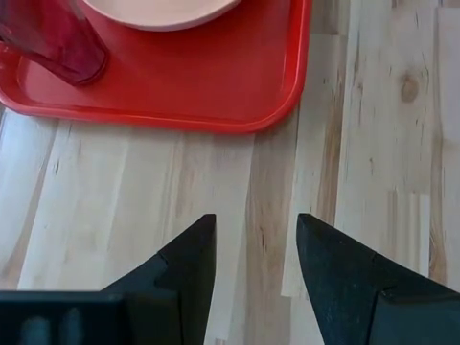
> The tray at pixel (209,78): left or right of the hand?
Left.
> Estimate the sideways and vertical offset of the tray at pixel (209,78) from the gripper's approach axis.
Left 3.6 cm, then up 3.9 cm.
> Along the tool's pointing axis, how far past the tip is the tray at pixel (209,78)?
26.3 cm.
